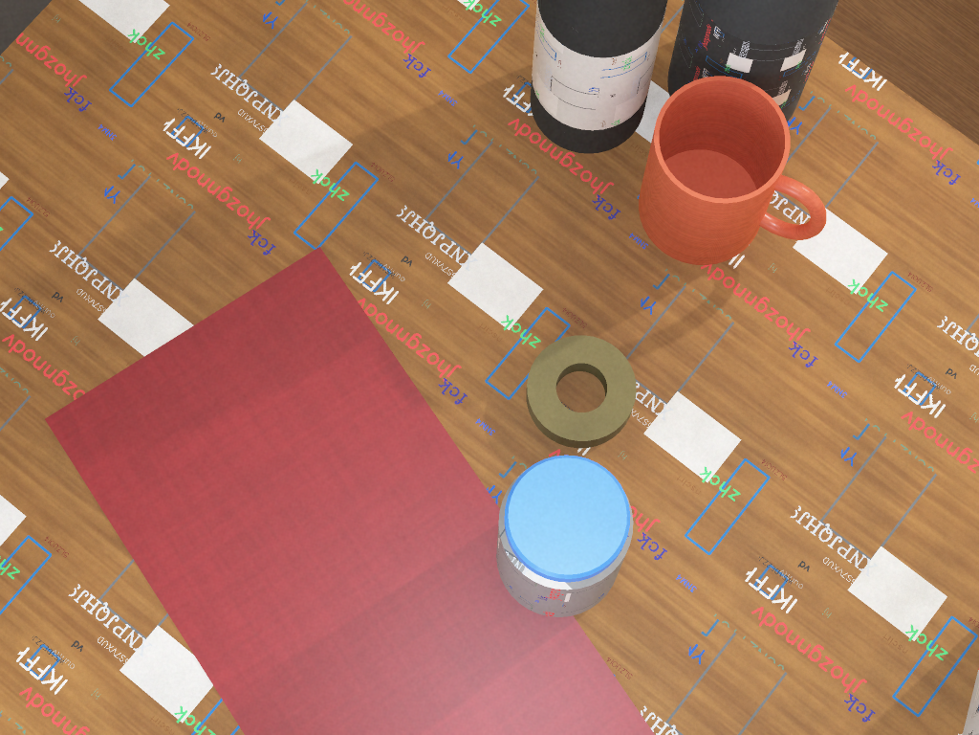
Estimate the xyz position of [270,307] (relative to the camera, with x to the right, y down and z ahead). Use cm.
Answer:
(-14.0, -3.8, 128.4)

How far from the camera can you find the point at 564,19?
3.744ft

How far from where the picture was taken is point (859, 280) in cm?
129.4

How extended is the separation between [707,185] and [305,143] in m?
0.264

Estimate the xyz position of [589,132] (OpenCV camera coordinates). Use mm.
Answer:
(64, -149, 1281)

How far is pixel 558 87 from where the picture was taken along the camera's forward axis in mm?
1232

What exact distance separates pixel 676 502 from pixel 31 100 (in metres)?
0.497

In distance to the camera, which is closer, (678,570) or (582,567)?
(582,567)

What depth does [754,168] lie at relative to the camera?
1292mm

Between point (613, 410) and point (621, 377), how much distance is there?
0.071 feet

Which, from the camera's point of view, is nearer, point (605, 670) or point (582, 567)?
point (582, 567)

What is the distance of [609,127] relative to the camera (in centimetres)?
127.7

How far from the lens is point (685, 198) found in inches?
47.06

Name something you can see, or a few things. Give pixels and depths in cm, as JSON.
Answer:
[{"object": "jar", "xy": [562, 535], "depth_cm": 111.6}]

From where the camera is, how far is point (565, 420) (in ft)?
4.092

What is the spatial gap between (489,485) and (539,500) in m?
0.137

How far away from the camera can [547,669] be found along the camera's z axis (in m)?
1.224

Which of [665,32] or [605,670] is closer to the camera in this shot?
[605,670]
